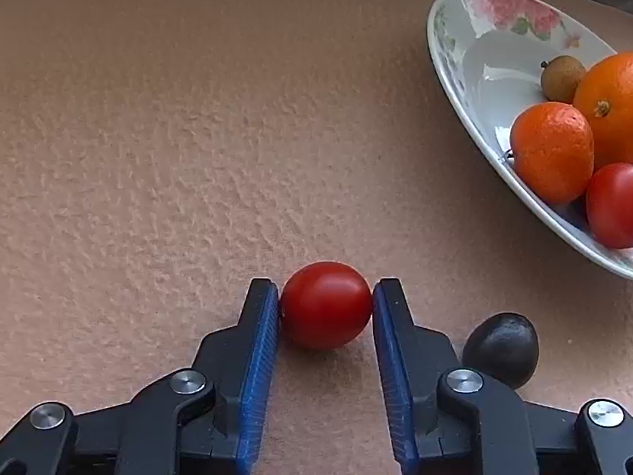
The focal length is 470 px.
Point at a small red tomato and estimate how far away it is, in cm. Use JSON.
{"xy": [326, 304], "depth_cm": 11.3}
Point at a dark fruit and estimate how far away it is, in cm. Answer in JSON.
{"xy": [502, 348], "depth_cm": 12.5}
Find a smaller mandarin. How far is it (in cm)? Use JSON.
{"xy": [551, 153], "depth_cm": 16.0}
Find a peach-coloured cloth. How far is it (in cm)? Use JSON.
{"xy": [29, 139], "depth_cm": 13.4}
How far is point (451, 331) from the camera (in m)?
0.140
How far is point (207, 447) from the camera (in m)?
0.066
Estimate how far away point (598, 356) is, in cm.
14.8
